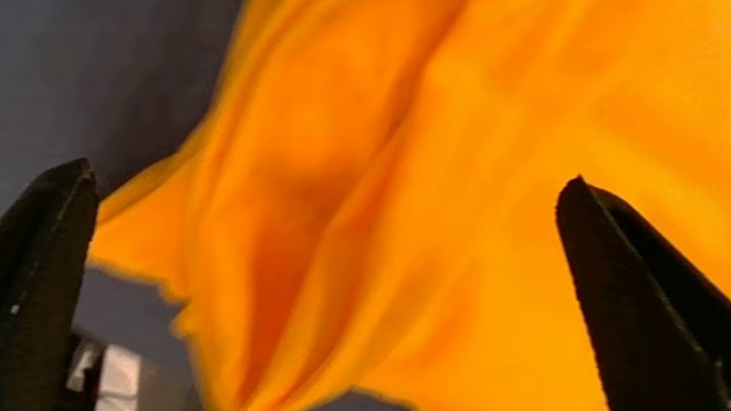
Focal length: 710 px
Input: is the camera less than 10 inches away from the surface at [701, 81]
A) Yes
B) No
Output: A
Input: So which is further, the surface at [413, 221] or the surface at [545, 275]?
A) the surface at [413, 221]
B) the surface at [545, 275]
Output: B
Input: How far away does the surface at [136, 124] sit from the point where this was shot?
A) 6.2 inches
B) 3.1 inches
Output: A
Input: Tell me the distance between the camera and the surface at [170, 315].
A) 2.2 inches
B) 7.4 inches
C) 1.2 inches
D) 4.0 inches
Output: B
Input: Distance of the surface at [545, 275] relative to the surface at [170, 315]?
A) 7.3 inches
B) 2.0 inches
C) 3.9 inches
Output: C
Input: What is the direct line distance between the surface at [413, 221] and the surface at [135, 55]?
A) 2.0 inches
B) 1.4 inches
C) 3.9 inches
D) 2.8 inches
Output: D
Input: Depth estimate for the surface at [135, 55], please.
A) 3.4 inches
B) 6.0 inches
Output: B
